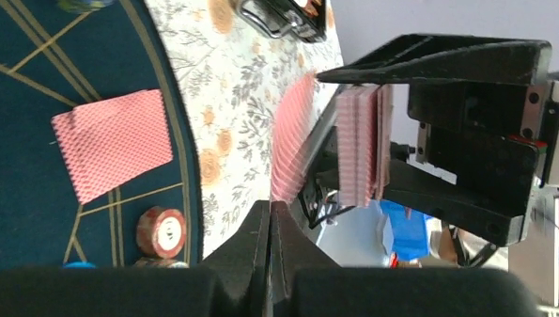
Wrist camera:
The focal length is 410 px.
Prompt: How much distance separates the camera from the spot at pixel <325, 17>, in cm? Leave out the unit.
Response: 61.5

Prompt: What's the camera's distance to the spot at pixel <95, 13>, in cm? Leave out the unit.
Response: 28.8

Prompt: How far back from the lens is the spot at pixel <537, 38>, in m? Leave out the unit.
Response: 0.727

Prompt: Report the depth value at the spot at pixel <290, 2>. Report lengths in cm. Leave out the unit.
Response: 50.6

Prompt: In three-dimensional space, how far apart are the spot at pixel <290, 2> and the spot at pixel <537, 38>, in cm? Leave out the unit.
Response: 50.8

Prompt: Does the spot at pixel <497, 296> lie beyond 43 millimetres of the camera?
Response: no

